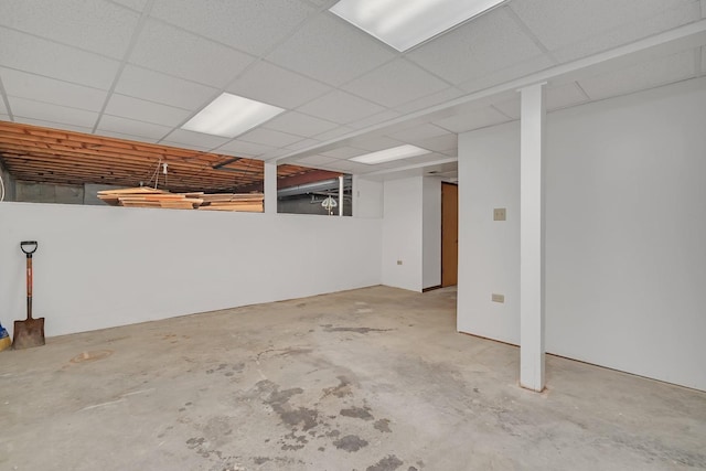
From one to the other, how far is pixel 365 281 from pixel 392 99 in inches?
187

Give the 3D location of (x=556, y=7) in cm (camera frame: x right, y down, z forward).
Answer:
(111, -125, 173)

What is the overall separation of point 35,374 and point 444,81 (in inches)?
170

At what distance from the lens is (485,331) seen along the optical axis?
150 inches

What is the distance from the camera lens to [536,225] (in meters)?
2.54

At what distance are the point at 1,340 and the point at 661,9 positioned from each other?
240 inches

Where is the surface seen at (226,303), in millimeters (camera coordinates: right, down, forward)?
(-2048, 1109, 5129)

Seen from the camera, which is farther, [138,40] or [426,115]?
[426,115]

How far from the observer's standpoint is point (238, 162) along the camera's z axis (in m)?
5.40

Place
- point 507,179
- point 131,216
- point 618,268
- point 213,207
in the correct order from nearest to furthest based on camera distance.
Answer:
1. point 618,268
2. point 507,179
3. point 131,216
4. point 213,207

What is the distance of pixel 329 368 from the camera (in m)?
2.94

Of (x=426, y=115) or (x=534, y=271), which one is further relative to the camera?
(x=426, y=115)

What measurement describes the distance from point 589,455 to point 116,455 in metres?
2.70

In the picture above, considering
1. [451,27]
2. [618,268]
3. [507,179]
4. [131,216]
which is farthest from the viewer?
[131,216]

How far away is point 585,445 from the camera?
1.91 meters

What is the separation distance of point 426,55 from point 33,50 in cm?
267

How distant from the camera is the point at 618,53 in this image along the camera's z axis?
213 cm

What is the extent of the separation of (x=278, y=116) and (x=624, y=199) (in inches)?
136

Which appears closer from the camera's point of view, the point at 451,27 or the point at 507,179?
the point at 451,27

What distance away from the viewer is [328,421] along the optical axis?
2.12m

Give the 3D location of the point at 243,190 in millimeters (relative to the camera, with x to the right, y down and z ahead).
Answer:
(-2063, -850, 5945)

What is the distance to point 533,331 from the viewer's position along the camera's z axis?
8.42 feet

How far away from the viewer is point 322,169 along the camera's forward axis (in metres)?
6.29
